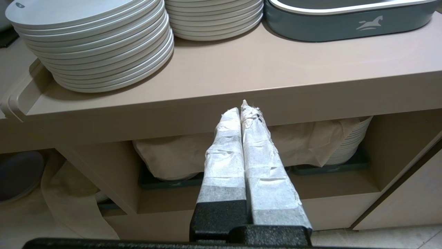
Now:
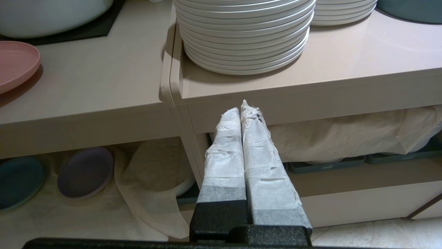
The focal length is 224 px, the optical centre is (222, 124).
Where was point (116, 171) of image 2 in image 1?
[44, 176]
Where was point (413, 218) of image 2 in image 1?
[355, 229]
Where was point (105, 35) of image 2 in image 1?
[5, 47]
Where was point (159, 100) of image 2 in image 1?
[4, 116]
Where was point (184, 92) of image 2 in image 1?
[31, 109]
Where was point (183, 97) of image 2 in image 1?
[27, 113]
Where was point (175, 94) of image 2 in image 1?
[16, 111]
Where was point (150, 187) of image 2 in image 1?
[73, 193]
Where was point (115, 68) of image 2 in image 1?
out of view
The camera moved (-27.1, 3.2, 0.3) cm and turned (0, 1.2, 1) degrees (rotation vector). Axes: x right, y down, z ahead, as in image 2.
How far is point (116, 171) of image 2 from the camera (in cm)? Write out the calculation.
Match in image 1: (44, 176)
Lens distortion: small
Without the rotation = (44, 176) rotated by (0, -1.2, -1) degrees = (37, 180)
Shift in x = 37 − 116 = -79 px
Pixels from centre = 37 − 222 = -185 px
Depth = (focal length × move right − pixels from centre × move ahead) / shift = (224 × (-27.1) − (-185) × 0.3) / (-79) = (-6070.4 − (-55.5)) / (-79) = -6014.9 / (-79) = 76.1 cm
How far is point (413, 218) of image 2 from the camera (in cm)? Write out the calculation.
Match in image 1: (355, 229)
Lens distortion: small
Without the rotation = (355, 229) rotated by (0, -1.2, -1) degrees = (351, 225)
Shift in x = 351 − 413 = -62 px
Pixels from centre = 351 − 222 = 129 px
Depth = (focal length × move right − pixels from centre × move ahead) / shift = (224 × (-27.1) − 129 × 0.3) / (-62) = (-6070.4 − 38.7) / (-62) = -6109.1 / (-62) = 98.5 cm
